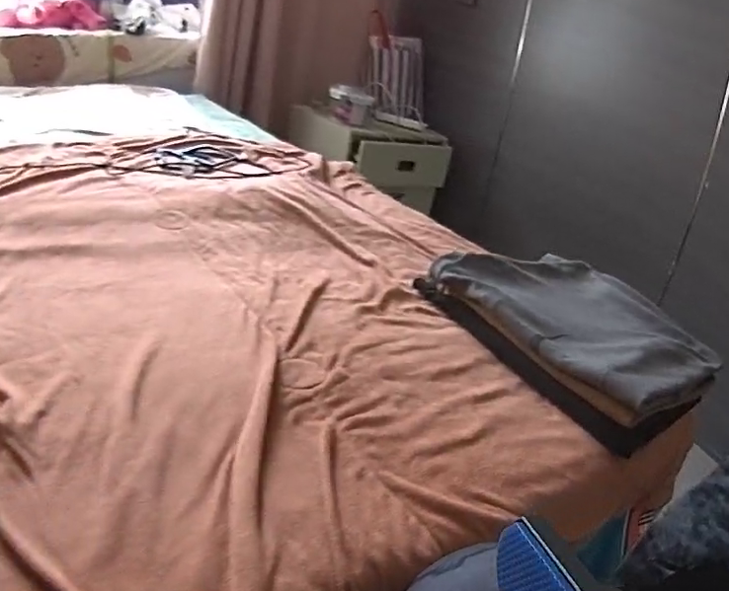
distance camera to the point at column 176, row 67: 1.8 m
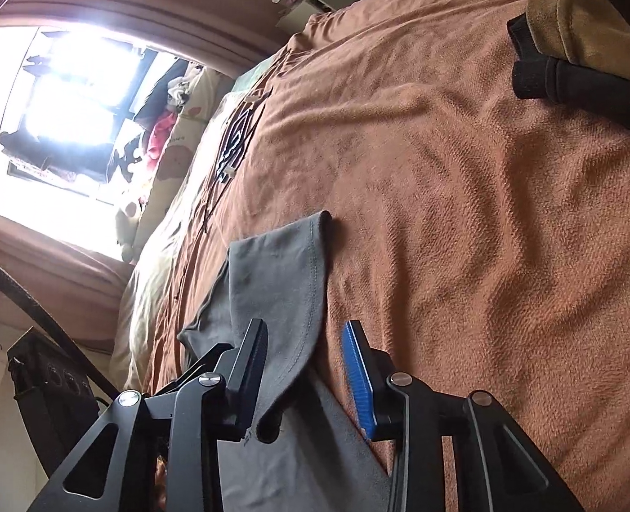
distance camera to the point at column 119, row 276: 1.3 m
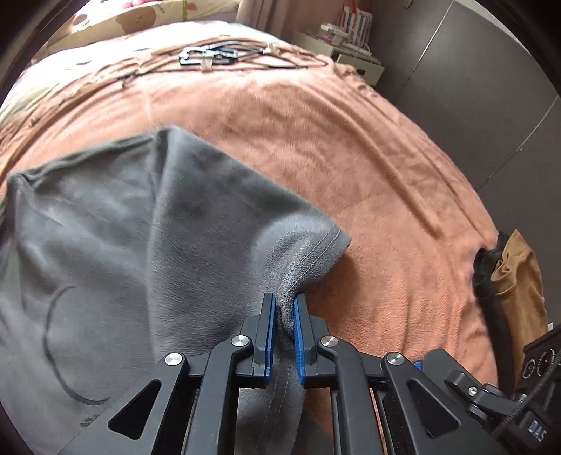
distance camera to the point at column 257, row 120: 0.2 m
